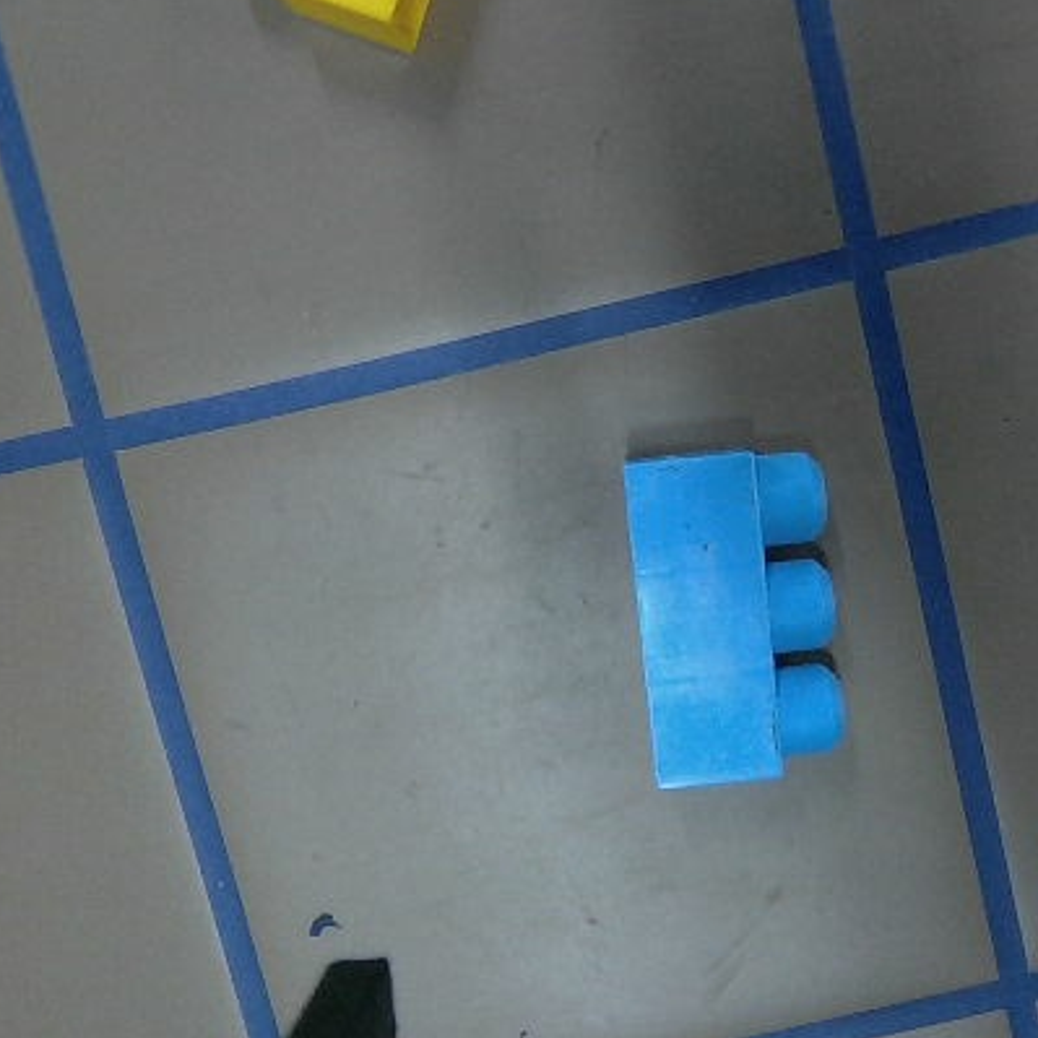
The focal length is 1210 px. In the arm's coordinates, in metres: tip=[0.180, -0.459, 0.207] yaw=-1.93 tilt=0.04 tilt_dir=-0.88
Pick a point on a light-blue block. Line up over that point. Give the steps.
Light-blue block: pixel (721, 607)
Going straight down, the gripper lands at: (707, 697)
Offset right in the image ≈ 0.004 m
Offset up in the image ≈ 0.026 m
Image right, in the arm's axes = (cos(yaw), sin(yaw)) = (cos(-1.93), sin(-1.93)) = (-0.352, -0.936)
Image up, in the arm's axes = (-sin(yaw), cos(yaw)) = (0.936, -0.352)
Move = offset right * image right + offset up * image up = 0.004 * (-0.352, -0.936) + 0.026 * (0.936, -0.352) = (0.023, -0.013) m
Target = tip + move = (0.180, -0.459) + (0.023, -0.013) = (0.203, -0.472) m
Distance to move = sqrt(0.023^2 + (-0.013)^2) = 0.026 m
Already lined up (within 0.02 m)? 0.026 >= 0.02, so no
